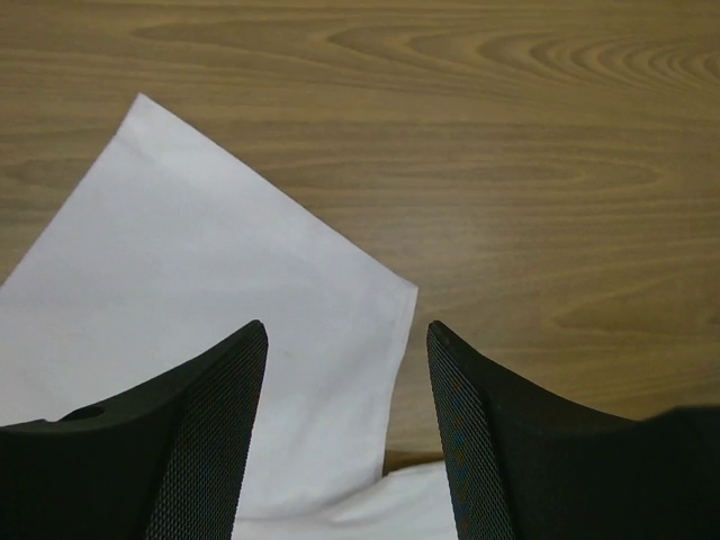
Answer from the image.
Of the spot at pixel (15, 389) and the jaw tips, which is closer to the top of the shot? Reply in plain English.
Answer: The jaw tips are nearer the top of the shot than the spot at pixel (15, 389).
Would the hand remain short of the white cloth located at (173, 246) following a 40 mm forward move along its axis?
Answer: Yes.
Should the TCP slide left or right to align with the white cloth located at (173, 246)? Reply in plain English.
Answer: Left, no doubt.
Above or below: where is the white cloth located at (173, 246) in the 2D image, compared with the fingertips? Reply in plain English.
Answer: In the 2D image, the white cloth located at (173, 246) is above the fingertips.
